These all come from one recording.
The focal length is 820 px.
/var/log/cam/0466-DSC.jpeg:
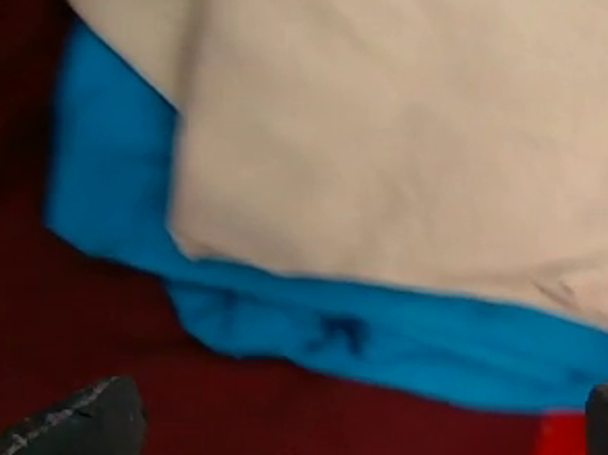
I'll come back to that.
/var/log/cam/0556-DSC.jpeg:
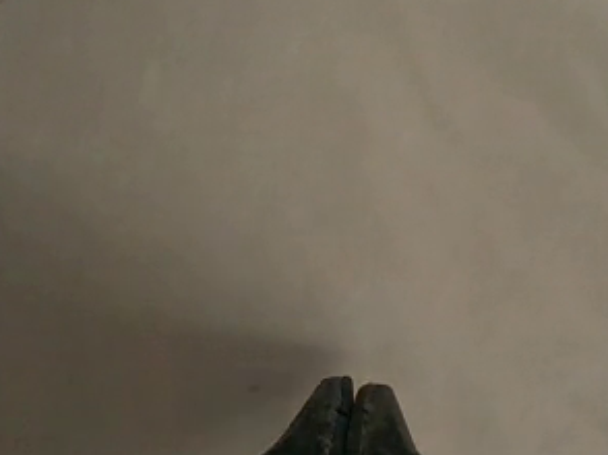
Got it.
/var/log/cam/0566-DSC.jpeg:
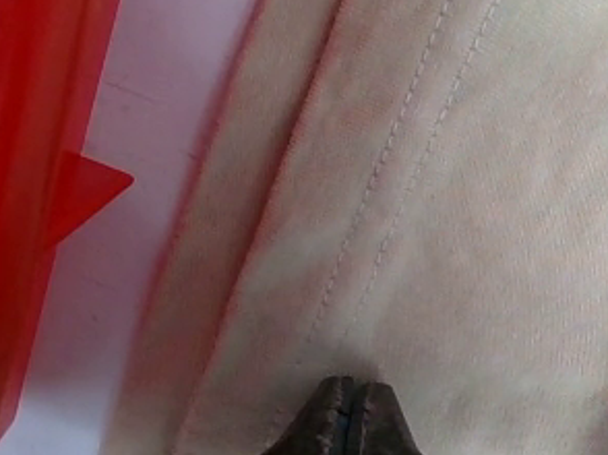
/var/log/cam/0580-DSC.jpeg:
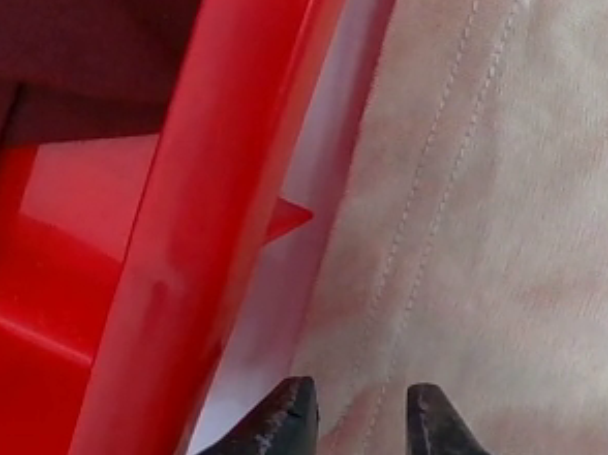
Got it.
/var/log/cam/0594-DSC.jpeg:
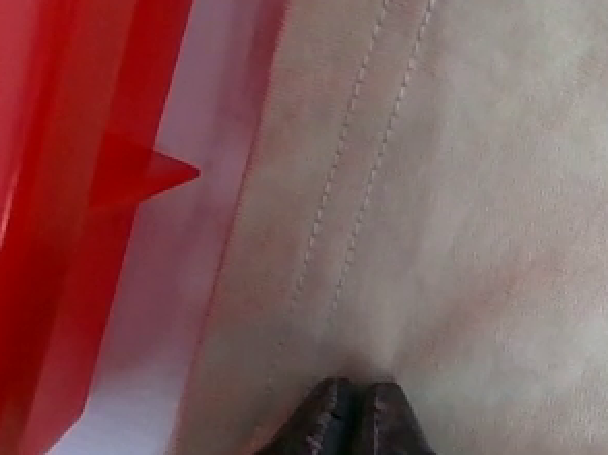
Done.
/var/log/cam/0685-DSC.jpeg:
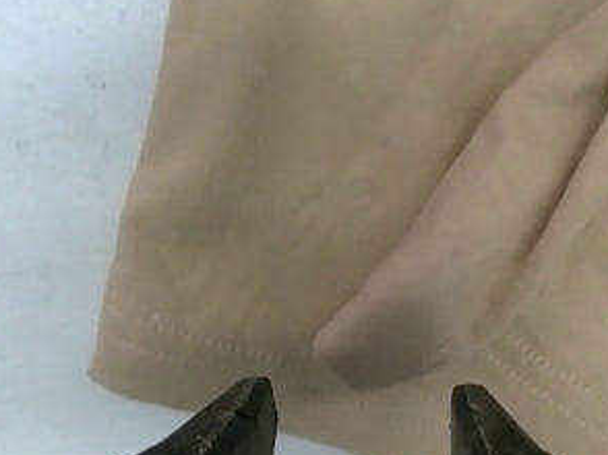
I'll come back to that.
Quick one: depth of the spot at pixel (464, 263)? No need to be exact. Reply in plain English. It's about 19 centimetres away.
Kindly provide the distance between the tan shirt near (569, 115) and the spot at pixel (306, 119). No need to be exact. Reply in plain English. I get 6 centimetres.
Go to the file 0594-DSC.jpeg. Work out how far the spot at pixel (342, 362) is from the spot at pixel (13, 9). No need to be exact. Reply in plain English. I get 9 centimetres.
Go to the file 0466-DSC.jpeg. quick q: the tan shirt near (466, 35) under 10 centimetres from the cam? no
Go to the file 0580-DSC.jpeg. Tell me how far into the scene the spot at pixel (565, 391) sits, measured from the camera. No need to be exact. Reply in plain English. I'd say 17 centimetres.
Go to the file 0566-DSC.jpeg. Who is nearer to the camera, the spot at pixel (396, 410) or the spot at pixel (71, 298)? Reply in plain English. It's the spot at pixel (396, 410).
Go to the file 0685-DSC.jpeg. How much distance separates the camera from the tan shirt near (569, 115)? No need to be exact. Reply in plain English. The tan shirt near (569, 115) sits about 17 centimetres away.
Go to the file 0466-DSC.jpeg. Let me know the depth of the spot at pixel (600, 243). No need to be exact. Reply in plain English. It's 23 centimetres away.
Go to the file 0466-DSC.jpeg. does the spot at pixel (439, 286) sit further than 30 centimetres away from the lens no
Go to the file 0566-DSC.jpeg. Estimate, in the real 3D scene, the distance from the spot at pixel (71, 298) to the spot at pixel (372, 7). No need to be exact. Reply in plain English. Just about 7 centimetres.
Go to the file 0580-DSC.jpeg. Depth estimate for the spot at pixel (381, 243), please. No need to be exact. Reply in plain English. 17 centimetres from the camera.
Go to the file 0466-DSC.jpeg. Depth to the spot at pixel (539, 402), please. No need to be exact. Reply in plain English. The spot at pixel (539, 402) sits about 26 centimetres away.
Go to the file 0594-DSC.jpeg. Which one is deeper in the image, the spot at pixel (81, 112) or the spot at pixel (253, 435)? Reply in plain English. The spot at pixel (253, 435) is farther.
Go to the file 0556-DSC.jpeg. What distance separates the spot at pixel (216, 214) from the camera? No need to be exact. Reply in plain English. 15 centimetres, roughly.
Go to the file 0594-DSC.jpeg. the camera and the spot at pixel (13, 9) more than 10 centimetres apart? no
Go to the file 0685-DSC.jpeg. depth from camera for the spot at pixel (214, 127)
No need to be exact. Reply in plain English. The camera is 19 centimetres from the spot at pixel (214, 127).
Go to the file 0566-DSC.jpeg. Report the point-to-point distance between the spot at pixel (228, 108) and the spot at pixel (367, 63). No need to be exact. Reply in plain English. Roughly 2 centimetres in a straight line.
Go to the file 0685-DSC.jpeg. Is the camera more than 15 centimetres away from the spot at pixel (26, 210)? yes
